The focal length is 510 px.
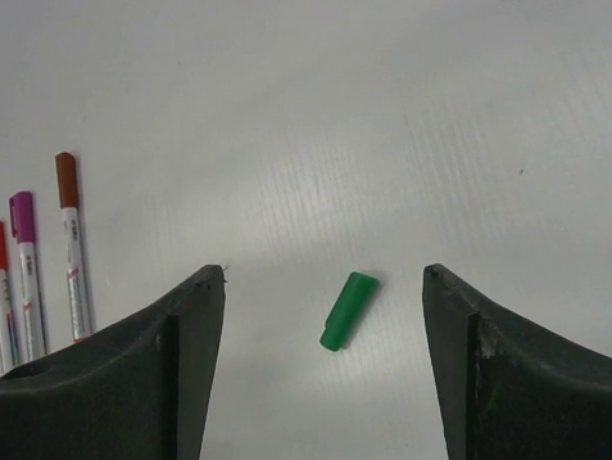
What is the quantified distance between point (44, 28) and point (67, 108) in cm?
8.5

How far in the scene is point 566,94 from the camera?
20.8 centimetres

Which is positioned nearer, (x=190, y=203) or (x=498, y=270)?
(x=498, y=270)

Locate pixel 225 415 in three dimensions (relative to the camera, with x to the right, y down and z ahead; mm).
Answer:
(-45, 103, 282)

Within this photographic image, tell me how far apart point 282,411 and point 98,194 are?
20.2cm

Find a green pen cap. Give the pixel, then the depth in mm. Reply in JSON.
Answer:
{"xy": [348, 310], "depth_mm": 242}

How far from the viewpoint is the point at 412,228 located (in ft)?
0.78

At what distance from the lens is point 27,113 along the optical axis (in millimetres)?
415

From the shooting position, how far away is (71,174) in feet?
1.21

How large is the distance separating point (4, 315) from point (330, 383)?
27.7cm

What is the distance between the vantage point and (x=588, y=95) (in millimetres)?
204

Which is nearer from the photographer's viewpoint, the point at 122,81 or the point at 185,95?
the point at 185,95

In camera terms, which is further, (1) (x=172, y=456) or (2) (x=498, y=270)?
(2) (x=498, y=270)

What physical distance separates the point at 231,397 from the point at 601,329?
188mm

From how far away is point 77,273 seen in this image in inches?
13.88

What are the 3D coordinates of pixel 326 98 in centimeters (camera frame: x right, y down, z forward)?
(1.1, -7.1, 27.0)

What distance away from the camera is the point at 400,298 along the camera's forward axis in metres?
0.24

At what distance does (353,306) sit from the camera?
242 millimetres
